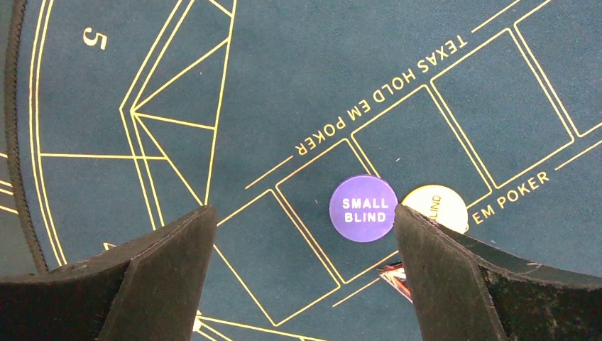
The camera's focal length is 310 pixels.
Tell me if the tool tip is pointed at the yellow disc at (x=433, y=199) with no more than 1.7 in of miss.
Nope.
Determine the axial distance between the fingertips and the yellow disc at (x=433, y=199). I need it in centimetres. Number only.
5.0
